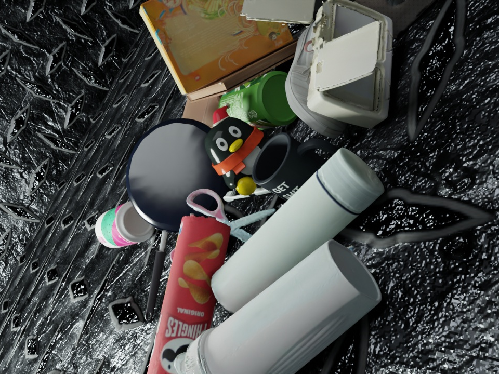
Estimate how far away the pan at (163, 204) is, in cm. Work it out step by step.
Edge pixels: (191, 119), (149, 320)
Actual size across the line of sight ≈ 35.4 cm
Apparent size = √((191 − 149)² + (320 − 119)²) = 205 px
Focal length ≈ 480 px
Depth = focal length × actual size ÷ apparent size = 480 × 35.4 ÷ 205 = 82.9 cm
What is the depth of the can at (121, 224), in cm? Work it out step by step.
Edge pixels: (97, 239), (143, 218)
Actual size across the line of sight ≈ 11.0 cm
Apparent size = √((143 − 97)² + (239 − 218)²) = 51 px
Depth = focal length × actual size ÷ apparent size = 480 × 11.0 ÷ 51 = 103.5 cm
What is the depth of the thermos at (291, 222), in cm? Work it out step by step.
Edge pixels: (223, 308), (367, 164)
Actual size across the line of sight ≈ 23.1 cm
Apparent size = √((367 − 223)² + (308 − 164)²) = 204 px
Depth = focal length × actual size ÷ apparent size = 480 × 23.1 ÷ 204 = 54.4 cm
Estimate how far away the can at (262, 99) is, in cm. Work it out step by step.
Edge pixels: (218, 107), (290, 107)
Actual size across the line of sight ≈ 11.6 cm
Apparent size = 290 − 218 = 72 px
Depth = focal length × actual size ÷ apparent size = 480 × 11.6 ÷ 72 = 77.3 cm
